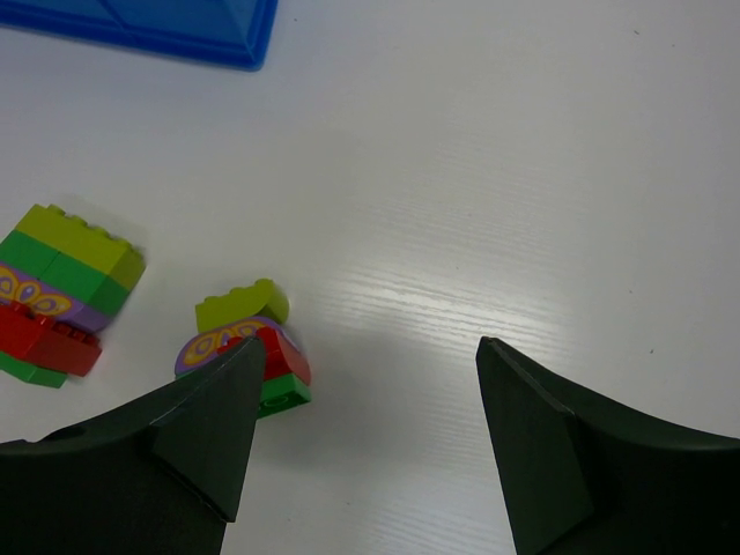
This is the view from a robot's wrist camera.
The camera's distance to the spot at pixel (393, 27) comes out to 30.4 cm.
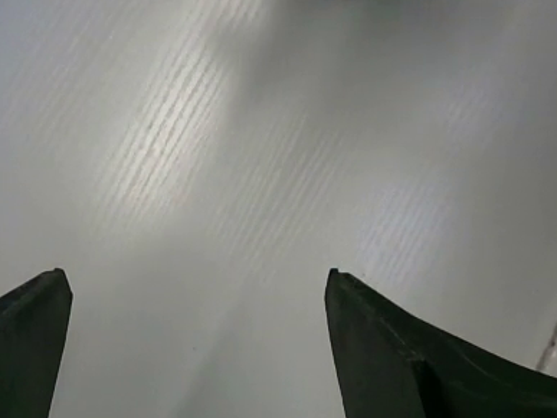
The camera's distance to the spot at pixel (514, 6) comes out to 36.0 cm.
